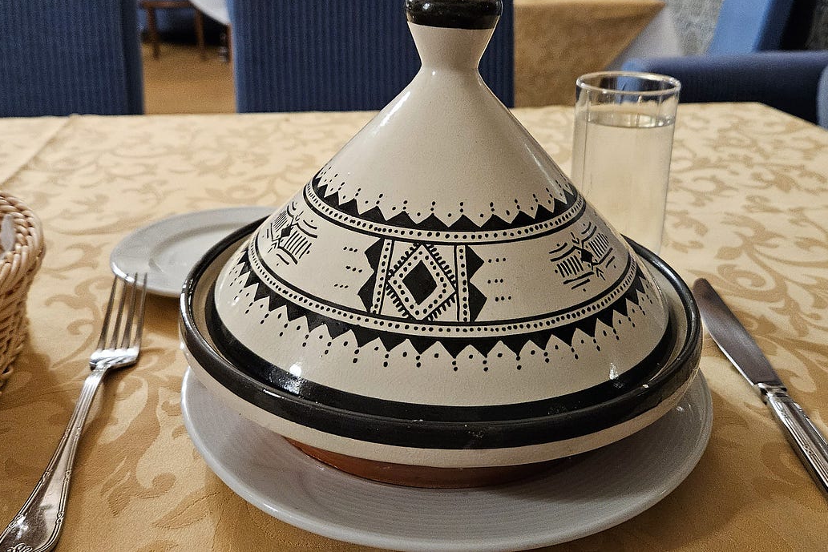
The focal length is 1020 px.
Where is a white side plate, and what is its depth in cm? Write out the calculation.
Pixel: (178, 245)
Opposite edges: (113, 272), (273, 208)
Apparent size = √((273 - 113)² + (272 - 208)²) = 172 px
True size ≈ 12.3 cm
Distance from the camera = focal length · true size / apparent size = 1020 · 12.3 / 172 = 72.9 cm
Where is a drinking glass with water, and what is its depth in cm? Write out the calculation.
Pixel: (624, 148)
Opposite edges: (619, 71), (634, 239)
Apparent size = √((634 - 619)² + (239 - 71)²) = 169 px
True size ≈ 12.1 cm
Distance from the camera = focal length · true size / apparent size = 1020 · 12.1 / 169 = 73.0 cm
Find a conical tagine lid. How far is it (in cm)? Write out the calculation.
Pixel: (442, 263)
Opposite edges: (243, 245), (660, 291)
Apparent size = √((660 - 243)² + (291 - 245)²) = 420 px
True size ≈ 19.1 cm
Distance from the camera = focal length · true size / apparent size = 1020 · 19.1 / 420 = 46.4 cm
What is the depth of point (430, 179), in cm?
47.0
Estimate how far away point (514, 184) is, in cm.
47.6
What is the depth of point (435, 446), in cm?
42.5
